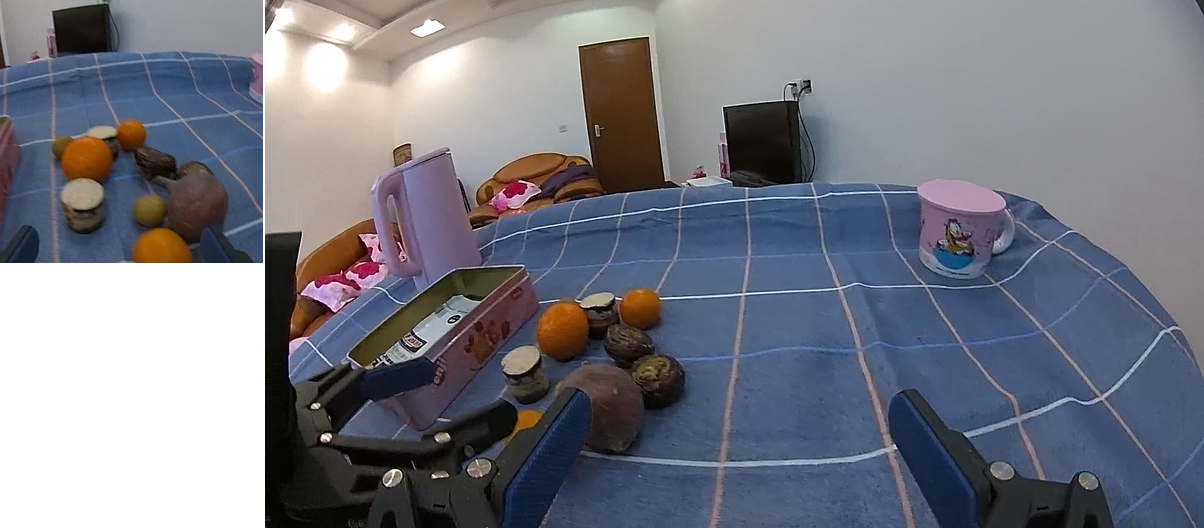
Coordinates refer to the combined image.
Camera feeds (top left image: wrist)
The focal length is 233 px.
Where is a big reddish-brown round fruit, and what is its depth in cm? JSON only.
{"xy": [196, 205], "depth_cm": 14.0}
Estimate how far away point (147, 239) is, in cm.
13.8
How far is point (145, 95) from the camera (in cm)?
39.0
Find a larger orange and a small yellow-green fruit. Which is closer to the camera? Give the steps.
Larger orange: pixel (86, 159), depth ≈ 19.9 cm
Small yellow-green fruit: pixel (150, 209), depth ≈ 16.7 cm
Depths: 16.7 < 19.9
Answer: small yellow-green fruit
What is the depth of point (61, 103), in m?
0.369
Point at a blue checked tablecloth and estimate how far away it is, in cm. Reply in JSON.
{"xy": [163, 103], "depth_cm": 36.3}
